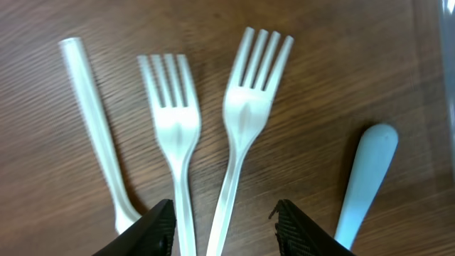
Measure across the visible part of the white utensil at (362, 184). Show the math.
True size ≈ 1.8 cm
Opposite edges: (349, 180), (378, 190)
Size in the image = √((378 − 349)² + (190 − 180)²) = 31 px
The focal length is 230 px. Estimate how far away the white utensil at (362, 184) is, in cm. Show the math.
Distance from the camera = focal length × true size ÷ size in the image = 230 × 1.8 ÷ 31 = 13.4 cm
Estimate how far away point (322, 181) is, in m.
0.15
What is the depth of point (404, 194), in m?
0.15
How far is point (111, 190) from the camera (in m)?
0.15
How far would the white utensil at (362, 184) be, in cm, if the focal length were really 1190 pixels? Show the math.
Distance from the camera = focal length × true size ÷ size in the image = 1190 × 1.8 ÷ 31 = 69.1 cm
